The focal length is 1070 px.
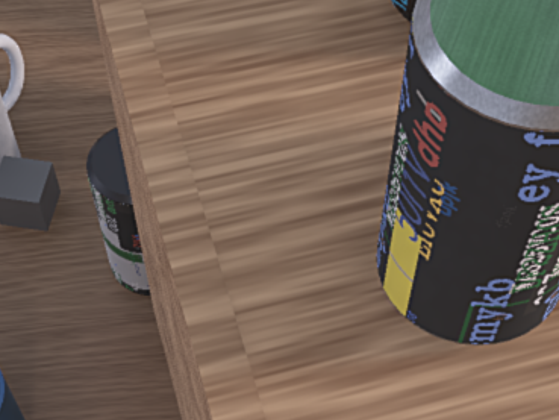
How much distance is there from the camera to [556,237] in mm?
307

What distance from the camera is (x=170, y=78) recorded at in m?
0.429

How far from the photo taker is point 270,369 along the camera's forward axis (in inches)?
14.04

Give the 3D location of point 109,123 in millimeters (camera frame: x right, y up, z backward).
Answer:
(-135, 68, -864)

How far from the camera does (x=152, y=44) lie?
439 millimetres

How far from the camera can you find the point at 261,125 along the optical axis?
0.416 metres

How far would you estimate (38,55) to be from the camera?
90.5cm

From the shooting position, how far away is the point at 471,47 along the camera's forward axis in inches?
10.76

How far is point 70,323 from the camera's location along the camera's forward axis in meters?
0.760

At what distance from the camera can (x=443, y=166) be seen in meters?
0.291
